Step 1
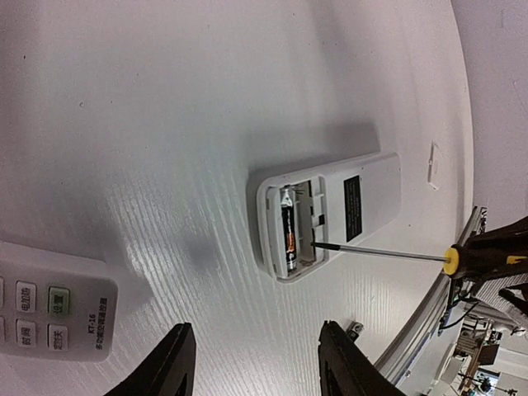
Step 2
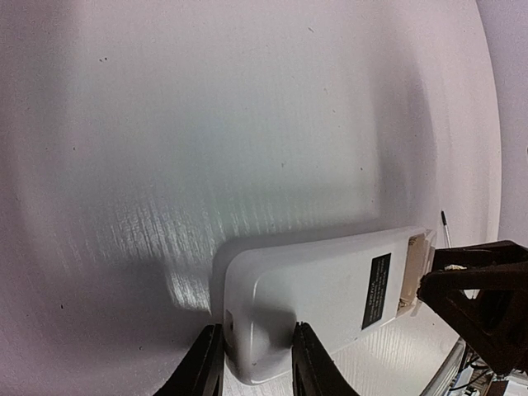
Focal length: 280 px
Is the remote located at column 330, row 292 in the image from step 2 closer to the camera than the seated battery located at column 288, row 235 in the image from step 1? yep
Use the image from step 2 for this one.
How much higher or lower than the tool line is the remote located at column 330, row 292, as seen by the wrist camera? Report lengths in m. up 0.009 m
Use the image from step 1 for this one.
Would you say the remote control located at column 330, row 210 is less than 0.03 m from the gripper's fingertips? nope
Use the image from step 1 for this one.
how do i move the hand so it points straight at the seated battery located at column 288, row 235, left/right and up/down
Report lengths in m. right 0.015 m / up 0.013 m
